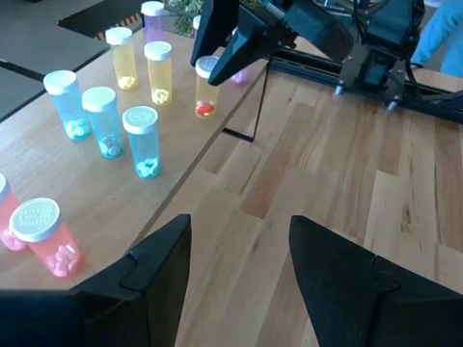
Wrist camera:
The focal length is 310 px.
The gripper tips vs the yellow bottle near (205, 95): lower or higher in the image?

lower

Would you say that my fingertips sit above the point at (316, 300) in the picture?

yes

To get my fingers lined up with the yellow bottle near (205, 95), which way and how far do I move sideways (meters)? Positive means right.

-0.023

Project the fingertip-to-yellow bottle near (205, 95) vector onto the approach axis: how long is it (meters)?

0.229

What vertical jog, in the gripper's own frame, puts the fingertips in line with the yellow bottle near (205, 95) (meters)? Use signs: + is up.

+0.024

